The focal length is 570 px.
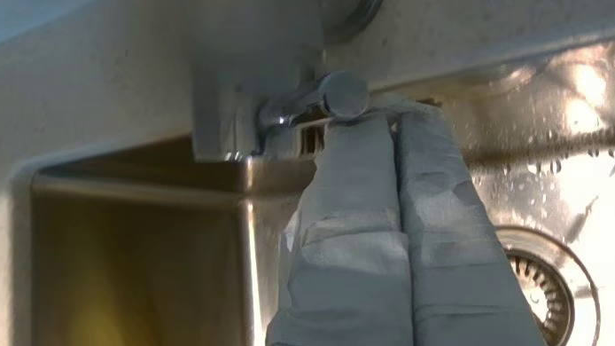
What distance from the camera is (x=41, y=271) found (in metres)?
0.387

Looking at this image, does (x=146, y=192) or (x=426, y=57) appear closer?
(x=426, y=57)

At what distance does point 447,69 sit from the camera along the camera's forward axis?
0.224 metres

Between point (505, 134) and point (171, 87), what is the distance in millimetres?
234

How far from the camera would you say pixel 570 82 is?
1.245 feet

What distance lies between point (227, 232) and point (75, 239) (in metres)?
0.142

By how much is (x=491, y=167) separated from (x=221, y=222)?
9.38 inches

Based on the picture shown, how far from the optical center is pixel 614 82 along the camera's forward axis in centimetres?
36.3

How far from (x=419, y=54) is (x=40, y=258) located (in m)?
0.293

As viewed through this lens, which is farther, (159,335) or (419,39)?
(159,335)

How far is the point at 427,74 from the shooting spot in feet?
0.746

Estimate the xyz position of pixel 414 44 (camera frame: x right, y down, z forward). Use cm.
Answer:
(4.3, -5.2, 22.8)

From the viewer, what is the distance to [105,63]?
33.3 centimetres

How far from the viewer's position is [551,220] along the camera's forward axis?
388 mm

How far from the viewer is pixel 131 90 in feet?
1.053

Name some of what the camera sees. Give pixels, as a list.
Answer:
- drain strainer [542, 294]

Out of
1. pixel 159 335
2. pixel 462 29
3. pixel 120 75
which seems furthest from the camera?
pixel 159 335

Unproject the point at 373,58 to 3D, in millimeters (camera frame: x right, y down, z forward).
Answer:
(28, -48, 239)
